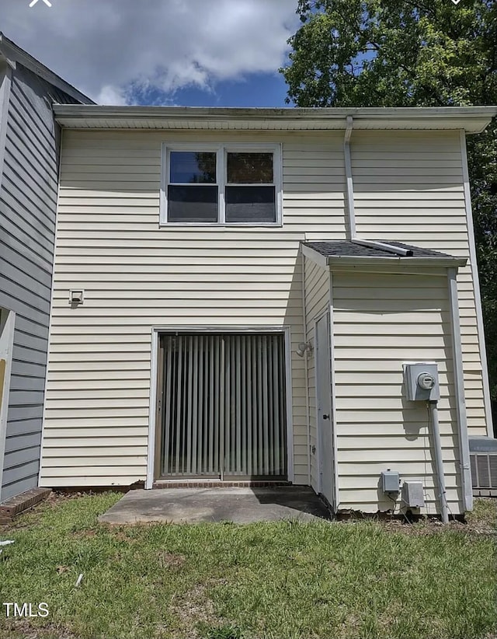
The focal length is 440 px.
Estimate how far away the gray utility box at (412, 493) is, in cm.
418.4
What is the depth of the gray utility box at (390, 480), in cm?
421.5
